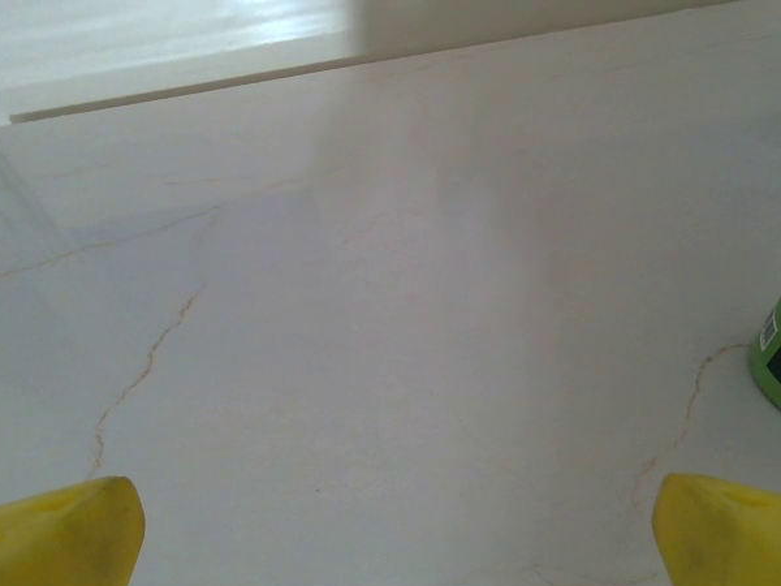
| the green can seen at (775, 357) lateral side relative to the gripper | Right |
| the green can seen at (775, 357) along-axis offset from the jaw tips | 66mm |
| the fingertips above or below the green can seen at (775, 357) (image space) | Below |
